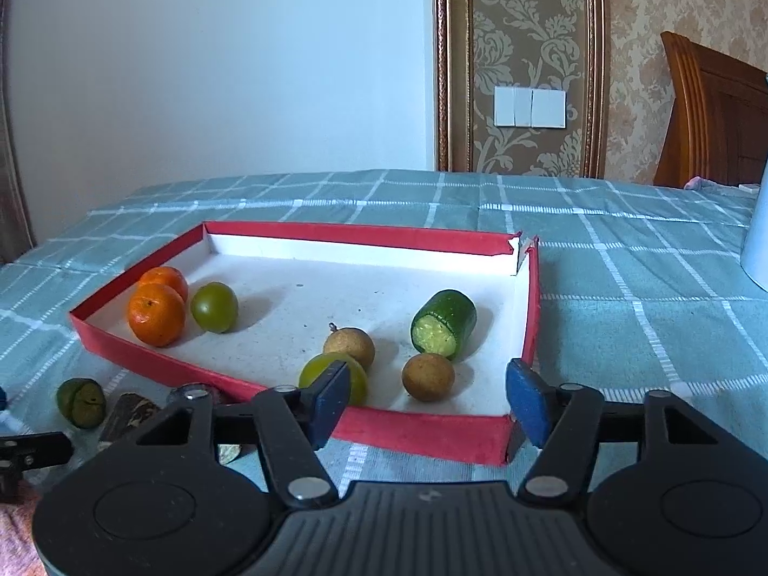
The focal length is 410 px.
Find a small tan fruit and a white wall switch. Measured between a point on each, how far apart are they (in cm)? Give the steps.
Small tan fruit: at (428, 374), depth ≈ 19.3 cm
White wall switch: at (548, 103), depth ≈ 82.1 cm
Offset in the image plane ≈ 50.2 cm
Depth offset = 82.1 − 19.3 = 62.8 cm
Distance = √(offset in the image plane² + depth offset²) = √(50.2² + 62.8²) = 80.4 cm
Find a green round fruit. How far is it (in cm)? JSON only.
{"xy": [214, 303], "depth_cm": 24.0}
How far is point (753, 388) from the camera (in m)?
0.187
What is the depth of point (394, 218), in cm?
45.1
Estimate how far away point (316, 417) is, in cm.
9.4
